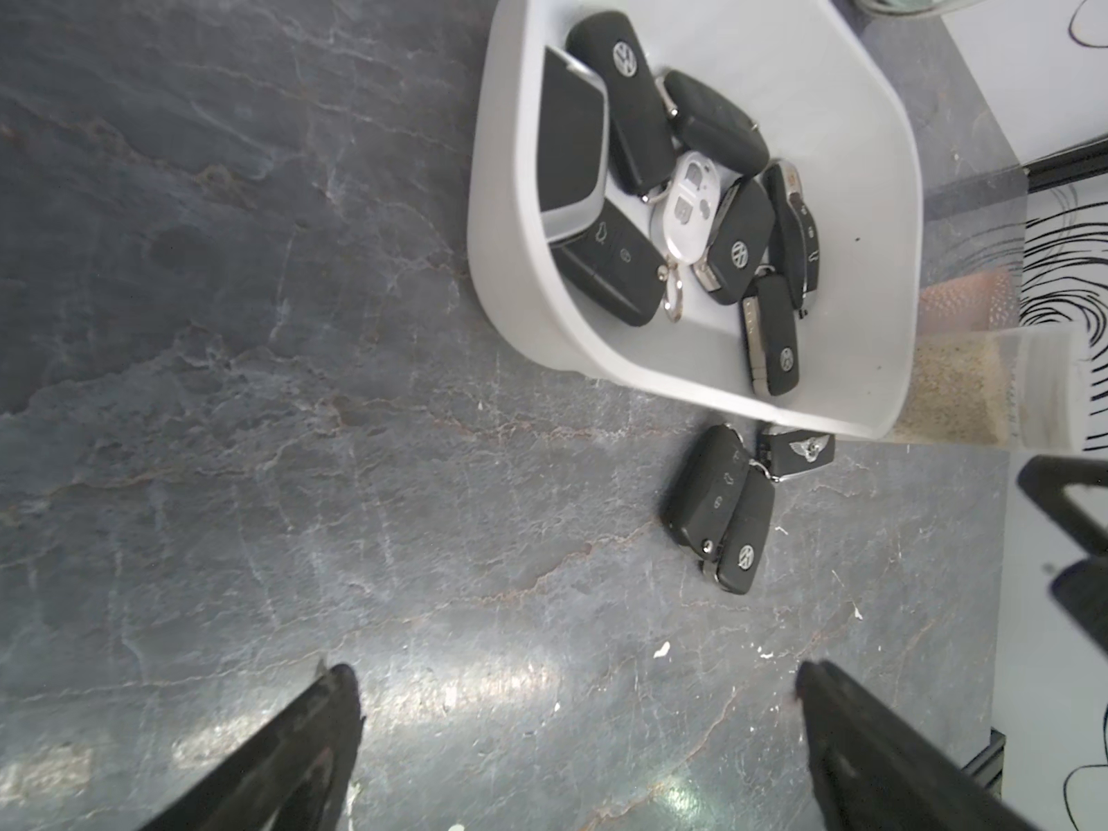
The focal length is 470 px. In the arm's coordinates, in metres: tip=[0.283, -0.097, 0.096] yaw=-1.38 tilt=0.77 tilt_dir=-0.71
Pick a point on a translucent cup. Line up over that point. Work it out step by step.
Translucent cup: pixel (984, 388)
Where the gripper would land: (428, 565)
Offset right in the picture ≈ 0.267 m
Offset up in the picture ≈ 0.062 m
Picture right, in the arm's axes = (cos(yaw), sin(yaw)) = (cos(-1.38), sin(-1.38)) = (0.190, -0.982)
Picture up, in the arm's axes = (-sin(yaw), cos(yaw)) = (0.982, 0.190)
Move = offset right · picture right + offset up · picture up = 0.267 · (0.190, -0.982) + 0.062 · (0.982, 0.190) = (0.112, -0.250) m
Goal = tip + move = (0.283, -0.097) + (0.112, -0.250) = (0.395, -0.347) m
Length of the move = √(0.112² + (-0.250)²) = 0.274 m
Lined up before moving (within 0.02 m)? 0.274 ≥ 0.02, so no
